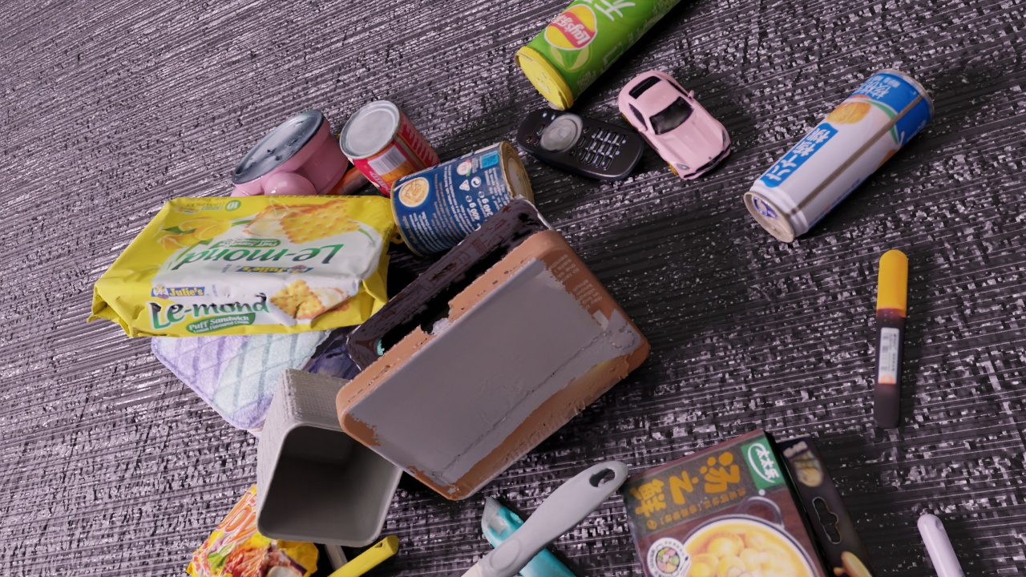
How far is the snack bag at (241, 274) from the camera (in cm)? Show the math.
Edges: (94, 284), (386, 284)
Physical span ≈ 25.6 cm
Span in the image = 386 - 94 = 292 px
Focal length ≈ 740 px
Distance = focal length · physical span / span in the image = 740 · 25.6 / 292 = 64.9 cm
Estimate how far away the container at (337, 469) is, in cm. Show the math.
Edges: (326, 375), (326, 544)
Physical span ≈ 12.9 cm
Span in the image = 544 - 375 = 169 px
Distance = focal length · physical span / span in the image = 740 · 12.9 / 169 = 56.5 cm
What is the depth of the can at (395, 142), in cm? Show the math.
Edges: (359, 108), (412, 173)
Physical span ≈ 8.0 cm
Span in the image = √((412 - 359)² + (173 - 108)²) = 84 px
Distance = focal length · physical span / span in the image = 740 · 8.0 / 84 = 70.5 cm
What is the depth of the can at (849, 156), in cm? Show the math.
Edges: (759, 225), (919, 82)
Physical span ≈ 15.7 cm
Span in the image = √((919 - 759)² + (225 - 82)²) = 215 px
Distance = focal length · physical span / span in the image = 740 · 15.7 / 215 = 54.0 cm
